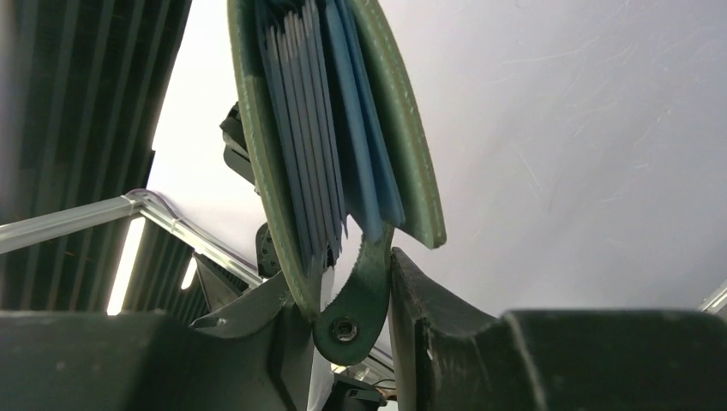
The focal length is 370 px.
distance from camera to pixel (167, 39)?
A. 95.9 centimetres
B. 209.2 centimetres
B.
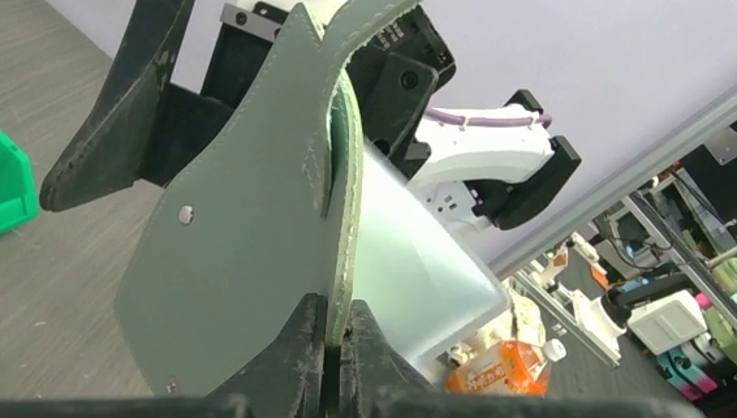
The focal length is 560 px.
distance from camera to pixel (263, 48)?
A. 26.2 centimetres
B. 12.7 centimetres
A.
